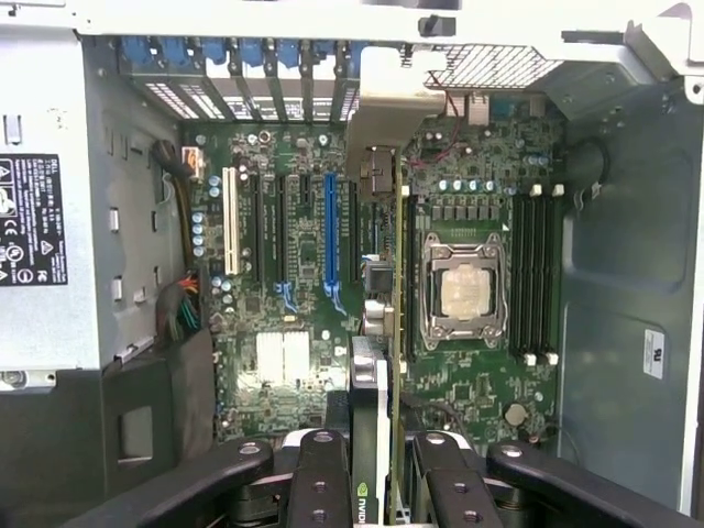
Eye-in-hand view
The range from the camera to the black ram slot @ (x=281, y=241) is 36.2 cm.
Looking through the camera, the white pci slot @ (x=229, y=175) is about 34.4 cm away.
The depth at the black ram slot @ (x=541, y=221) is 37.9 cm.
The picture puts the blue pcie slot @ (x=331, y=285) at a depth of 36.4 cm.
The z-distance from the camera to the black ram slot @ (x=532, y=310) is 38.5 cm.
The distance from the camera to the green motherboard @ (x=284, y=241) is 36.2 cm.
